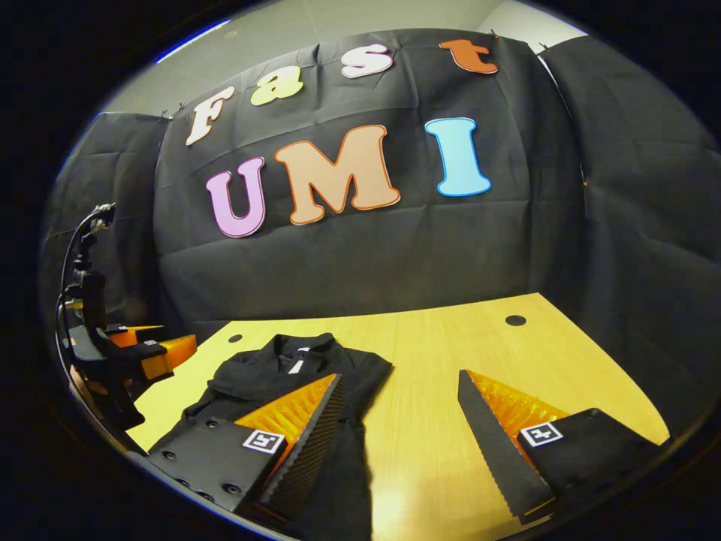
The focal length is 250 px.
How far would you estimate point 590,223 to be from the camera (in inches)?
23.81

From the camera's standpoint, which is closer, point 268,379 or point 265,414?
point 265,414

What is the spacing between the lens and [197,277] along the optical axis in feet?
2.825

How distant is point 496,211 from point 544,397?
0.614 metres

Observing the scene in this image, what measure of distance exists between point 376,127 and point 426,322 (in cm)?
68.8

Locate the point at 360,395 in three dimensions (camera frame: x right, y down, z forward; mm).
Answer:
(-6, 246, 383)

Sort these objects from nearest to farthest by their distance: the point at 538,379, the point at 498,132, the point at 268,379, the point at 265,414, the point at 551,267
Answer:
the point at 265,414 → the point at 538,379 → the point at 268,379 → the point at 498,132 → the point at 551,267

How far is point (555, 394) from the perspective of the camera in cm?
25.8

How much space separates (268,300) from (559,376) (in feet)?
2.993

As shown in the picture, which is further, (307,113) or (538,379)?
(307,113)

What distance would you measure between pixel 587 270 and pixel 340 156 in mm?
1004

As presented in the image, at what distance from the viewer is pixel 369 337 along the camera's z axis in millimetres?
616

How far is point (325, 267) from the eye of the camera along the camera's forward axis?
0.807 m

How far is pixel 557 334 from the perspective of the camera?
414 millimetres

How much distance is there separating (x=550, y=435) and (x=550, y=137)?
3.238 feet

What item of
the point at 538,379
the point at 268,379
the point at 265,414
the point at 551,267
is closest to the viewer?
the point at 265,414

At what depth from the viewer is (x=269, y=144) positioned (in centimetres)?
72.5

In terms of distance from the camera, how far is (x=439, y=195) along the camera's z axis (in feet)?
2.260

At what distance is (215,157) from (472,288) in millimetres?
1116

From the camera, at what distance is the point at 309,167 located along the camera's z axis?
0.727 metres

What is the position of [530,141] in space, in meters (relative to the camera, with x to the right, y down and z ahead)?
(0.537, -0.516, 0.574)

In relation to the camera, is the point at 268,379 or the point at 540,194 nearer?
the point at 268,379

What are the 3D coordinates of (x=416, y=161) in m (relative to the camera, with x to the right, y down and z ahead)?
(0.158, -0.379, 0.674)
